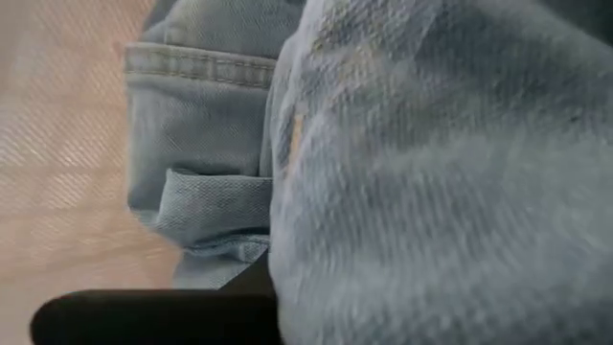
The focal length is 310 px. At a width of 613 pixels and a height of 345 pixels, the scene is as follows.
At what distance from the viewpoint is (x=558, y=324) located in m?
0.035

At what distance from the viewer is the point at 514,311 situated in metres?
0.036

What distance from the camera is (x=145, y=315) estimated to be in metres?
0.036

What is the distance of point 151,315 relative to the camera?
0.036 m

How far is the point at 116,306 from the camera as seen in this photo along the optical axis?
36 mm

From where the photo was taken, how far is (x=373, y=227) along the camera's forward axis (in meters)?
0.055
